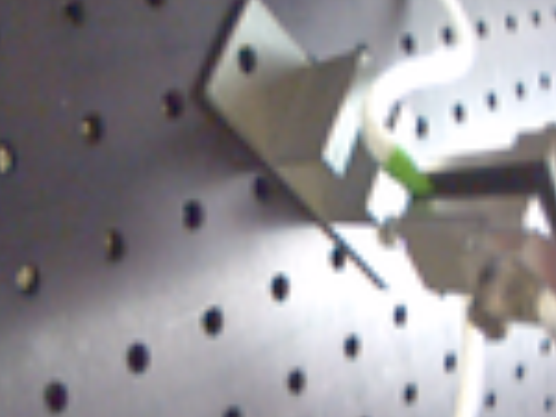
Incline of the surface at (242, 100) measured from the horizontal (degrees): 0
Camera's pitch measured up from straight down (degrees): 33
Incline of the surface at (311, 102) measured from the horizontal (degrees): 88
